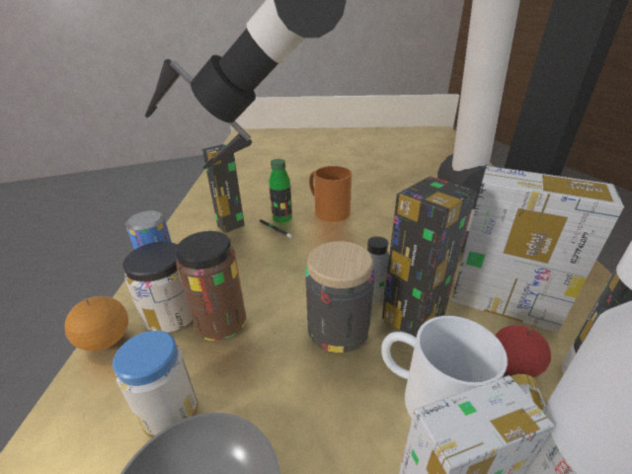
Operator: Tell me if the spot at (313, 400) is beyond 76 centimeters from the camera.
Robot: Nope.
Operator: what is distance of the box @ (533, 244) to the camera
Measure in cm. Roughly is fine.
Robot: I'd say 45 centimeters.
Operator: Checking: how far is the jar @ (155, 380) from my camera right now in cm? Roughly is fine.
Robot: 33 centimeters from the camera.
Operator: Does the spot at (51, 306) lie farther from the camera than the spot at (199, 468)?
Robot: Yep.
Operator: depth from camera for the spot at (414, 109)
Measure in cm. Roughly is fine.
Robot: Looks like 131 centimeters.
Operator: depth of the spot at (437, 110)
Measure in cm. Roughly is fine.
Robot: Maybe 131 centimeters.
Operator: From this vantage point, how far off is the spot at (473, 280) in cm? Roughly is fine.
Robot: Looks like 51 centimeters.
Operator: Please report the distance between the lens and the spot at (539, 157). Measure in cm. Roughly is fine.
Robot: Estimated at 213 centimeters.
